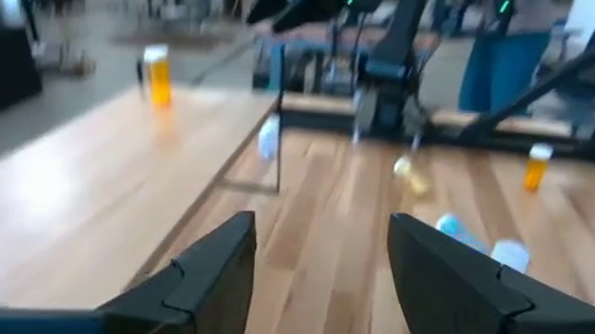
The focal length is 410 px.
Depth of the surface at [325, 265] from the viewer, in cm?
It's about 46.4 centimeters away.
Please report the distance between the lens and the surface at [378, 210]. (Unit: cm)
About 55.9 centimeters.
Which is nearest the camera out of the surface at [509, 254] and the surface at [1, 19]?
Pretty sure it's the surface at [509, 254].
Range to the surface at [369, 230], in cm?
That's 52.2 centimeters.
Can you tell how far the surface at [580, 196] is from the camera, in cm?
60.6 centimeters, roughly.
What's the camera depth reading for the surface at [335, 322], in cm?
The depth is 39.6 centimeters.
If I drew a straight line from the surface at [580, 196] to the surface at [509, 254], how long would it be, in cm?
30.7 centimeters
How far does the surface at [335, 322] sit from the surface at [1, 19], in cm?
Somewhere around 381.5 centimeters.
